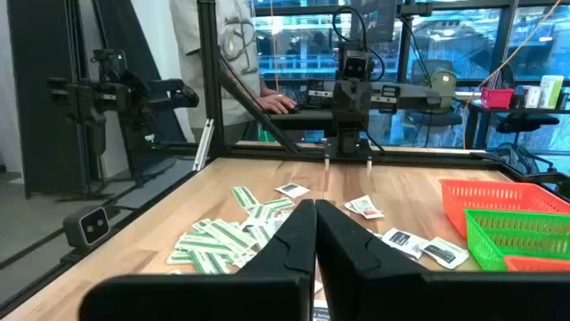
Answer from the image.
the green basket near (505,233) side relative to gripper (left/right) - Right
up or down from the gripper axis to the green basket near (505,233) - Down
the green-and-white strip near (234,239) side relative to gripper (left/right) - Left
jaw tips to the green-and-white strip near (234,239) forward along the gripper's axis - 26 cm
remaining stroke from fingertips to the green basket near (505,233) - 24 cm
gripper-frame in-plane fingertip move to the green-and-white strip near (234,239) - Left by 9 cm, down by 20 cm
